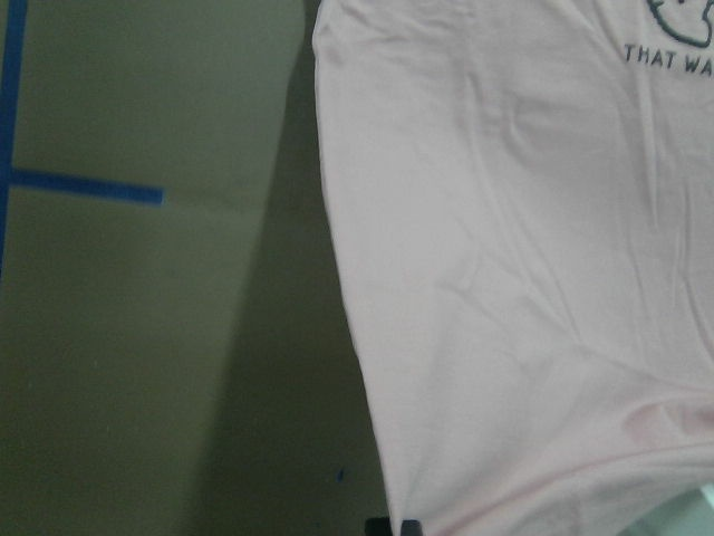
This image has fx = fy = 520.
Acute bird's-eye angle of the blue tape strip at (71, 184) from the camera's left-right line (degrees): 8°
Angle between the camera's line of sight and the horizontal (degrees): 83°
